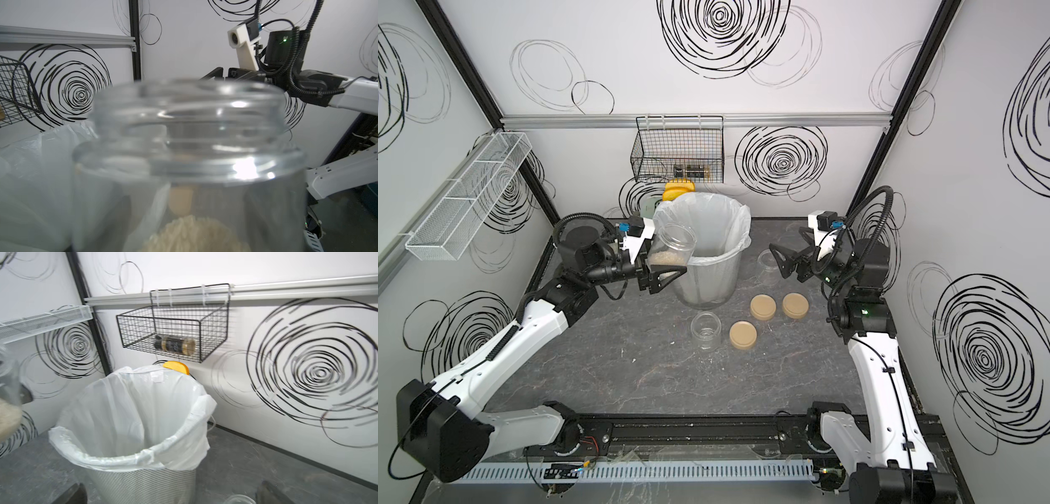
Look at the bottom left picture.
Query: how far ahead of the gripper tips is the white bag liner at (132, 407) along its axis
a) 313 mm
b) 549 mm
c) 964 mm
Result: a)
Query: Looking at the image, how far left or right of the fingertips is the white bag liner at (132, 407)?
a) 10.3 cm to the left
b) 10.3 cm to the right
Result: a)
